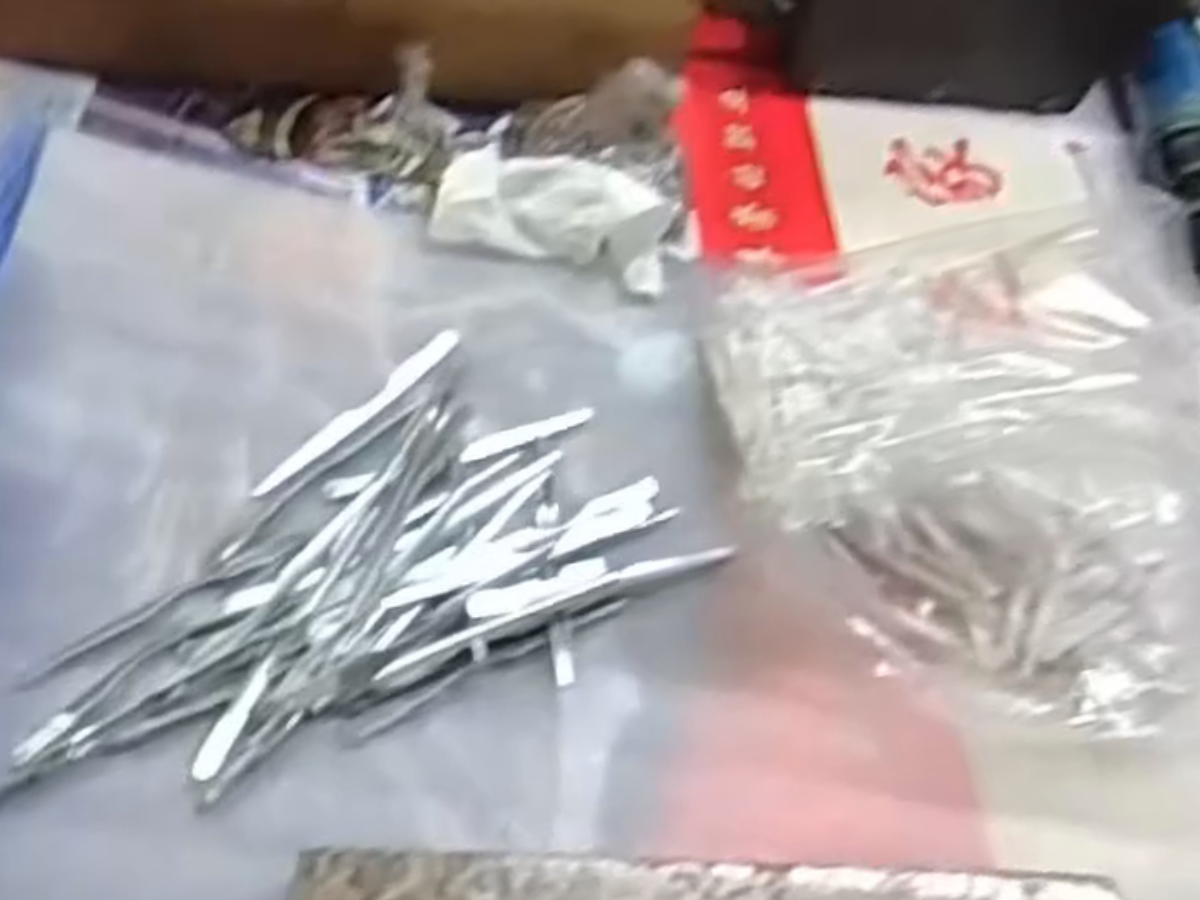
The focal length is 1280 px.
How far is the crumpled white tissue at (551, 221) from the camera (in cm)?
54.0
